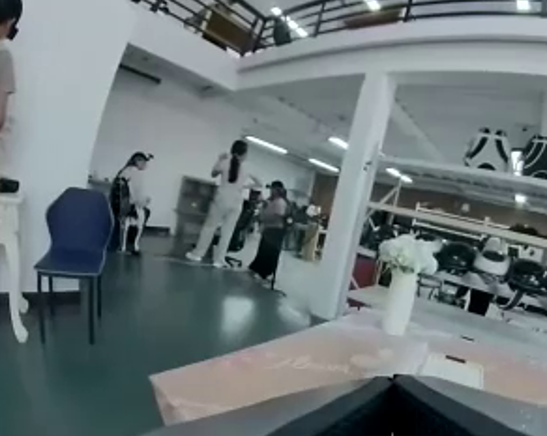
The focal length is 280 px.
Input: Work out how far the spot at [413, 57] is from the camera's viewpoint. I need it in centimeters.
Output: 208
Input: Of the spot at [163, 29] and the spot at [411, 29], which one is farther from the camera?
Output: spot at [163, 29]
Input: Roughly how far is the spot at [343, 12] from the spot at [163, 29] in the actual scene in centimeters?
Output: 229
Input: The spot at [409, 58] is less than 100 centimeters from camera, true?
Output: No
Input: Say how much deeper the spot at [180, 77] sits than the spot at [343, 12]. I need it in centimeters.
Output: 144
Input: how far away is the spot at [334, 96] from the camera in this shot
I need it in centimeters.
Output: 346
